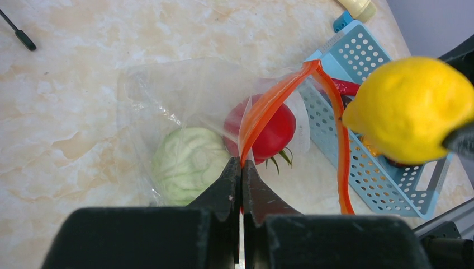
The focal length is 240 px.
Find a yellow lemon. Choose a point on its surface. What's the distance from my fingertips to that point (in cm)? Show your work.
Where the fingertips would meet: at (240, 166), depth ≈ 14.9 cm
Yellow lemon: at (412, 105), depth ≈ 14.6 cm
Ahead = object depth - fingertip depth = 14.6 - 14.9 = -0.3 cm
Right of the fingertips ≈ 10.4 cm
Down from the fingertips ≈ -3.7 cm
Distance = √(ahead² + right² + down²) = √((-0.3)² + 10.4² + (-3.7)²) = 11.0 cm
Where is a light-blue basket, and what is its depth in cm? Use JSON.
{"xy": [351, 55], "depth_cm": 47.7}
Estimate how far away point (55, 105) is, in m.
0.28
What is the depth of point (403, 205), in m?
0.36
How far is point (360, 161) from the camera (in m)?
0.36
